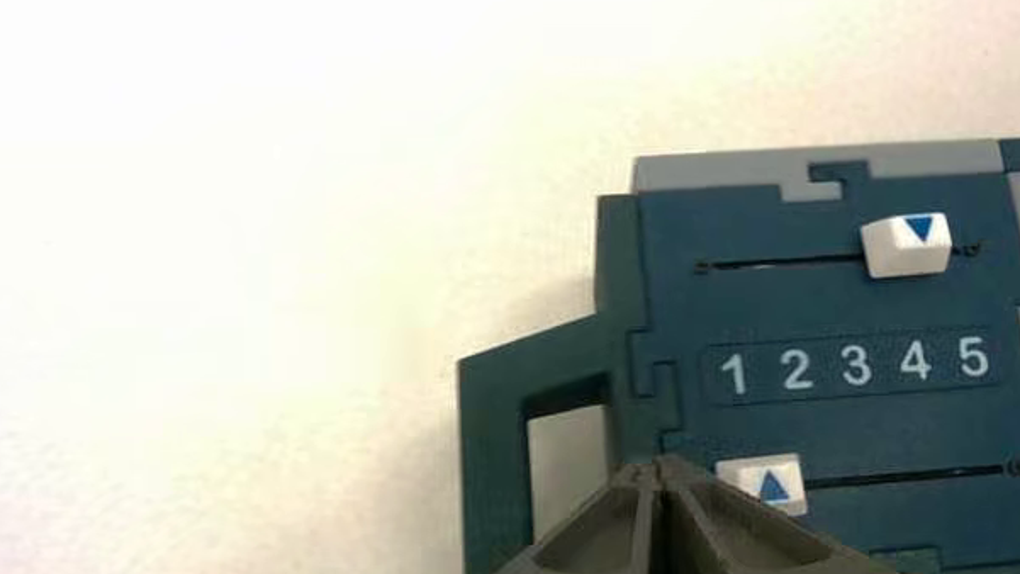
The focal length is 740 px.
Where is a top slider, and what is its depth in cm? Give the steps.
Pixel: (907, 245)
Endpoints: (904, 216), (911, 275)
Size in pixels = √((911 - 904)² + (275 - 216)²) = 59 px
Physical size ≈ 1.5 cm
Depth = focal length · physical size / size in pixels = 740 · 1.5 / 59 = 18.8 cm
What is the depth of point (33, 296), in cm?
26.5
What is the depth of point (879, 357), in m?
0.180
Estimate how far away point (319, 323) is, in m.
0.267
